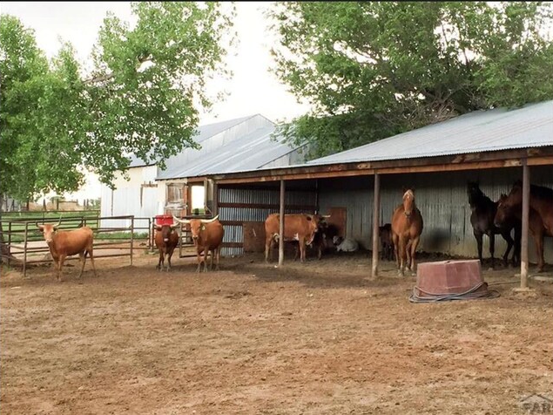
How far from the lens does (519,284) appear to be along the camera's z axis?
27.2 feet

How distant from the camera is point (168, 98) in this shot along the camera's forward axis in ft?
40.9

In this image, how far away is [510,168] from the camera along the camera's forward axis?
1147 centimetres

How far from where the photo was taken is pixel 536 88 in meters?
13.7

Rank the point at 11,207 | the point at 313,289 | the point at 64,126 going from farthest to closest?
the point at 11,207
the point at 64,126
the point at 313,289

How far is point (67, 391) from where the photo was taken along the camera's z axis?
4.26m

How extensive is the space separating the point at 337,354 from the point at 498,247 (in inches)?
305

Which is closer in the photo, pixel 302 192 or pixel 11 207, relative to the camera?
pixel 302 192

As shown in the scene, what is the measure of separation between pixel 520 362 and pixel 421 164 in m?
4.59

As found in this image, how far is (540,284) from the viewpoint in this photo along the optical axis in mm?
8247

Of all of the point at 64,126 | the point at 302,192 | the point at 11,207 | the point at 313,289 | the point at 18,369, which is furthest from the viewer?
the point at 11,207

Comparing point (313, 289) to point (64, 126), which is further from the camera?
point (64, 126)

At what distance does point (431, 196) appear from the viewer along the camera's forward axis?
1328cm

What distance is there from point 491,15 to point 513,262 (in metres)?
4.82

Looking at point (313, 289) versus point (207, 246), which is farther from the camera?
point (207, 246)

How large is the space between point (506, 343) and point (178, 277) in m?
6.55

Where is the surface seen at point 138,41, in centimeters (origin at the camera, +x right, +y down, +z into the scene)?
(-273, -327, 1163)

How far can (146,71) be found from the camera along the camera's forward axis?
40.5 feet

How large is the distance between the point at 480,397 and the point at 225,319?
3.58 m

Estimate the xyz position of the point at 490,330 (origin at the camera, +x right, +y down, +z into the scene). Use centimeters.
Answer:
(210, 121, 579)

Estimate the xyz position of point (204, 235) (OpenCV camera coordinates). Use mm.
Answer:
(-1417, 555, 11564)

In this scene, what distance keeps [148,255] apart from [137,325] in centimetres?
891

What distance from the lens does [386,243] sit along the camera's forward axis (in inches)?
514
